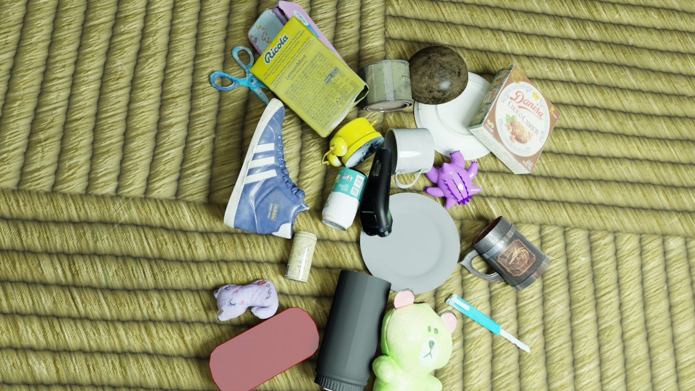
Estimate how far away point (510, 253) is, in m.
0.824
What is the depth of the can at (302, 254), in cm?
82.9
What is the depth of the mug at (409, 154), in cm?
86.9
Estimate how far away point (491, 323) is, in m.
0.850
